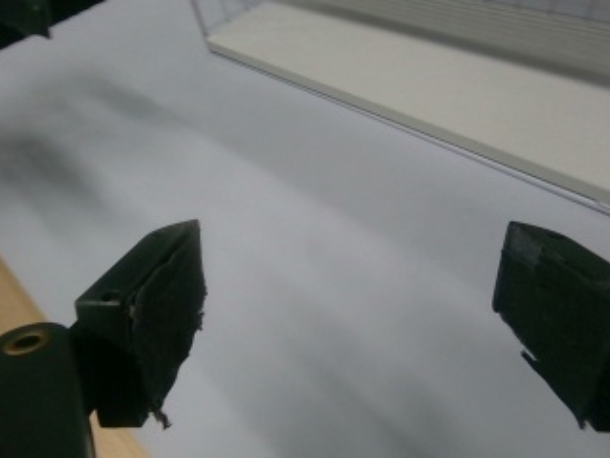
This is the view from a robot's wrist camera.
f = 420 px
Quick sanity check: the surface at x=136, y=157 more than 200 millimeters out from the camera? yes
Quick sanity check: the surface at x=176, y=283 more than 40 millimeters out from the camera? yes
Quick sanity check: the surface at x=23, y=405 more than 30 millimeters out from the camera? yes
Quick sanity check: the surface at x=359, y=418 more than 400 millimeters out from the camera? no
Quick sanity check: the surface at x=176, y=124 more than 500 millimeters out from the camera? no
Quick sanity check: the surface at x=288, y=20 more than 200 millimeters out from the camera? yes
